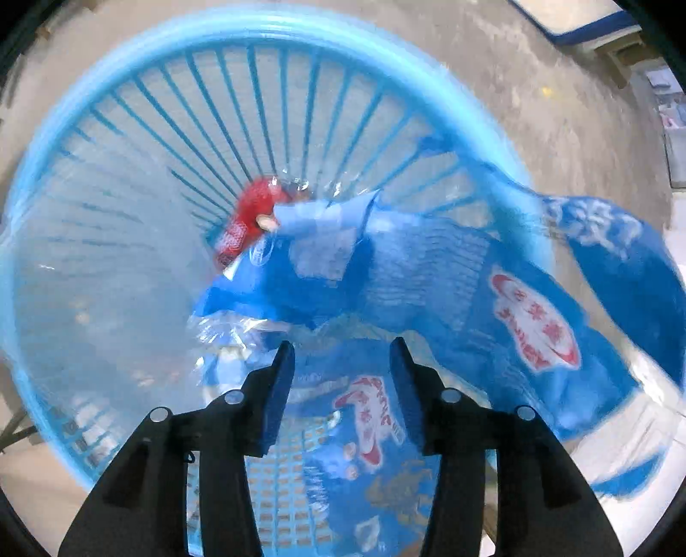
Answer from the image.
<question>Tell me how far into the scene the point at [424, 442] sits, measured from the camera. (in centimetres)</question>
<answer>Depth: 6.3cm.</answer>
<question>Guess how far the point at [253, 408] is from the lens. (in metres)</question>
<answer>It's roughly 0.073m from the lens.</answer>
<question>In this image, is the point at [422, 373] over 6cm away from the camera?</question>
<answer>yep</answer>
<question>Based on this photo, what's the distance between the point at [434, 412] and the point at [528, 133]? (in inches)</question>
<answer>It comes to 17.3in.</answer>
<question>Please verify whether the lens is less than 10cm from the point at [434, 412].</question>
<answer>yep</answer>
